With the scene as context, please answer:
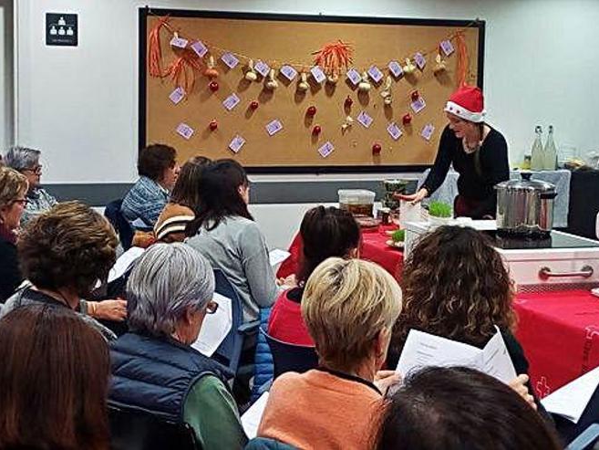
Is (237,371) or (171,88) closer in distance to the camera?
(237,371)

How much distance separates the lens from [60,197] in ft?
18.8

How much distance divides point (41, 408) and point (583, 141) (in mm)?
5847

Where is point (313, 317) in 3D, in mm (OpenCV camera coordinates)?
(29, 194, 1999)

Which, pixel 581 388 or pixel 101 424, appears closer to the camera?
pixel 101 424

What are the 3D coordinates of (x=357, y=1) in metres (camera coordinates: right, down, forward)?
(0.37, -1.44, 6.11)

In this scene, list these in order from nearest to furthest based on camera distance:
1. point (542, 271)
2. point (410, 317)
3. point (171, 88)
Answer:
point (410, 317), point (542, 271), point (171, 88)

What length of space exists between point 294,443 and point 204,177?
2.07 m

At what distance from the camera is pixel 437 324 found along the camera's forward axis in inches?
93.3

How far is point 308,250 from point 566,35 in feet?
13.6

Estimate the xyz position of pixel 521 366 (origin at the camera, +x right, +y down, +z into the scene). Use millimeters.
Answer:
(550, 349, 2358)

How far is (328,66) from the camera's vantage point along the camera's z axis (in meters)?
6.06

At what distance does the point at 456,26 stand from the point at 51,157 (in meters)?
2.75

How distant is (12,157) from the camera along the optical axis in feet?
15.4

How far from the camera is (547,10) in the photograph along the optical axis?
6.54 meters

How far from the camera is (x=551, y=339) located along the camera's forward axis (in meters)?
3.00

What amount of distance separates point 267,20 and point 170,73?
693mm

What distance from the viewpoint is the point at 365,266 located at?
6.78ft

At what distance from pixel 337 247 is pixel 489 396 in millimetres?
2147

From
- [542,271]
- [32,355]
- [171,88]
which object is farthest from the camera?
[171,88]

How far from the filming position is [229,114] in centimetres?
594

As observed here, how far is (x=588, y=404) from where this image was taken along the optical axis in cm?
237
